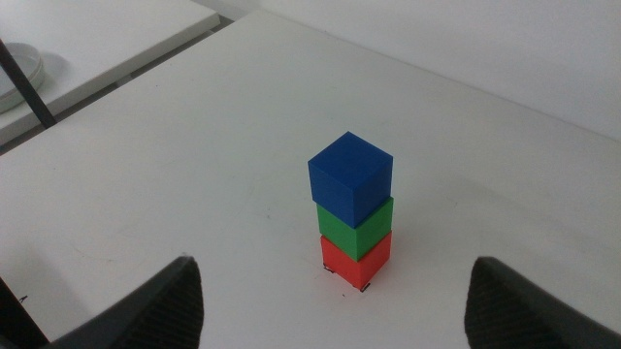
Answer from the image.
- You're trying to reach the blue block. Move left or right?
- Right, judging by the image.
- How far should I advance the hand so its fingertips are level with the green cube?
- Close to 23.7 cm.
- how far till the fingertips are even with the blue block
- The blue block: 22.2 cm.
